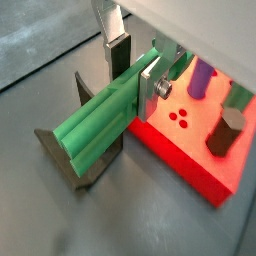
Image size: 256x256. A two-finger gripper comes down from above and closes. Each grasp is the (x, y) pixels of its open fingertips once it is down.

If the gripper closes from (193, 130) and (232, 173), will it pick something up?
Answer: No

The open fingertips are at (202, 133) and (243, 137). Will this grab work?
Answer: Yes

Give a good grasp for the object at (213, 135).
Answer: [[206, 122], [240, 151]]

